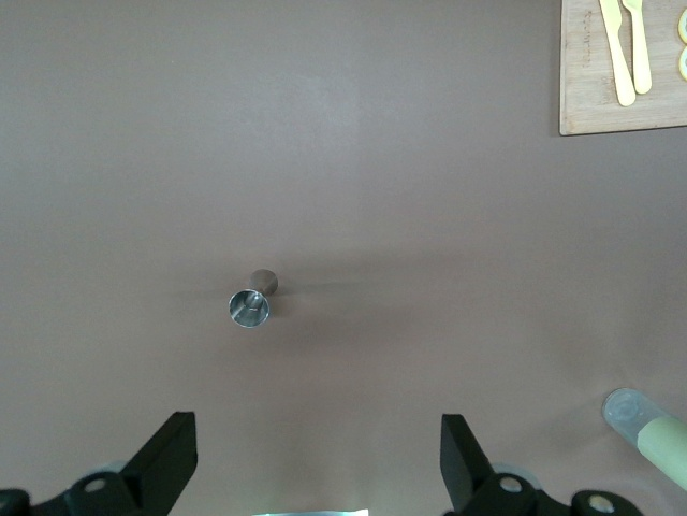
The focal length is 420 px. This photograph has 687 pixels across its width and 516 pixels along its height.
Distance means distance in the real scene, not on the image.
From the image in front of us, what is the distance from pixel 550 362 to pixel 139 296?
641 mm

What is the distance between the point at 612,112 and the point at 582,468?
1.906 feet

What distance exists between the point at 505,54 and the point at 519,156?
0.137 m

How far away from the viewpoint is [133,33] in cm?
52.5

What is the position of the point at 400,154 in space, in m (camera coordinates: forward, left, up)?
(0.577, -0.074, 0.150)

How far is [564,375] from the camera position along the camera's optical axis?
2.195 feet

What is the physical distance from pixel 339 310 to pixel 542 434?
1.339 ft

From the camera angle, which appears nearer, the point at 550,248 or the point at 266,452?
the point at 550,248

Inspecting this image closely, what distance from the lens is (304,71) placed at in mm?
546

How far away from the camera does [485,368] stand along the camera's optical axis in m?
0.659

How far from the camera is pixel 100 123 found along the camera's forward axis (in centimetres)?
54.7

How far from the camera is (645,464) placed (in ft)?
2.351

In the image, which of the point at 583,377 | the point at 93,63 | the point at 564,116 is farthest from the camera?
the point at 583,377

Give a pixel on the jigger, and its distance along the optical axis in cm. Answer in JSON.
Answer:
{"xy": [251, 302], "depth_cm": 51.5}

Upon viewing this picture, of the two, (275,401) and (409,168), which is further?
(275,401)

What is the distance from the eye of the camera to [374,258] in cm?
60.9

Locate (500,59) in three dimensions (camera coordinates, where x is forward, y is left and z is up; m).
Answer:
(0.555, -0.206, 0.272)

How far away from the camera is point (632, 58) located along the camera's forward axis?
21.54 inches
